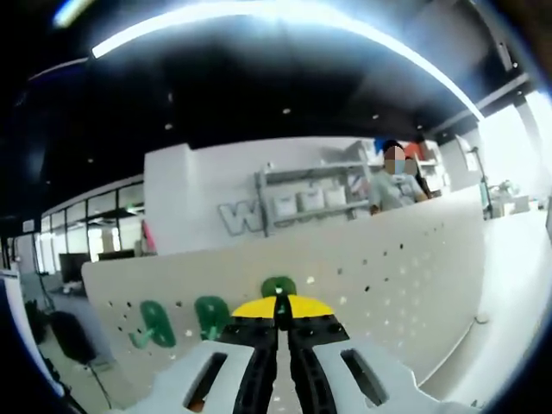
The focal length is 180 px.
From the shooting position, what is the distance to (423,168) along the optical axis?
303.5cm

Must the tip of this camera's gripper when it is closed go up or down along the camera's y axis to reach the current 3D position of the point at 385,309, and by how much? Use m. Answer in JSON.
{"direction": "down", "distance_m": 0.047}

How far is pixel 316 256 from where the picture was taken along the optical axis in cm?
13.5

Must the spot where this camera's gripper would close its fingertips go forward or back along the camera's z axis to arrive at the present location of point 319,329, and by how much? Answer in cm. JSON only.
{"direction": "back", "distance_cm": 5.7}

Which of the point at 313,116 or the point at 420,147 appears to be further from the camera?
the point at 420,147

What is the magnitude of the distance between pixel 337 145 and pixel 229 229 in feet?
7.019

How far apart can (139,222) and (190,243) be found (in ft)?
5.272

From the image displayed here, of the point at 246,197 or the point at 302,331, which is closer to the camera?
the point at 302,331

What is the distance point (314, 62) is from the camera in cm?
154.2

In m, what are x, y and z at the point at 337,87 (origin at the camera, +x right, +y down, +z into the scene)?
(0.784, -1.638, 1.946)

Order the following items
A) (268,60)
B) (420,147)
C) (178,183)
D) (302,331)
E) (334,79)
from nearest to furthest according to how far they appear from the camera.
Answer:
(302,331) < (268,60) < (334,79) < (178,183) < (420,147)

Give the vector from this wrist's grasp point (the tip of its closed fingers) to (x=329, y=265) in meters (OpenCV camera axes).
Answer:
(0.043, -0.008, 0.012)

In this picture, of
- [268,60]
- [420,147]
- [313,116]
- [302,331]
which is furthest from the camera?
[420,147]

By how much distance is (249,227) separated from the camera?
246.6cm

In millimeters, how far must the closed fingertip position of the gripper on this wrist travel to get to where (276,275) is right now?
5

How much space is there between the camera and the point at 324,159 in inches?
106.54

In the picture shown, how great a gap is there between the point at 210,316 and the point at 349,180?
2.996 m

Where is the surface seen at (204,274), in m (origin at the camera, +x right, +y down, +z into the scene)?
(-0.053, 0.045, 0.118)

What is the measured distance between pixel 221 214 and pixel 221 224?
5.58 inches

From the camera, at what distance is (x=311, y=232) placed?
137 millimetres

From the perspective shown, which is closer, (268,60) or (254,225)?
(268,60)

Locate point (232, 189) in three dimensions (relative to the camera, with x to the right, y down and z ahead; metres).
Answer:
(-0.643, -0.299, 2.485)

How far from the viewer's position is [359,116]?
2.511 meters

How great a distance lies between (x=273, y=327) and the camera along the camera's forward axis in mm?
72

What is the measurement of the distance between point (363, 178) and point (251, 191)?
181.7 centimetres

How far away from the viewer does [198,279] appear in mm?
116

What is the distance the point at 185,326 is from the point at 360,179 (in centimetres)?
310.1
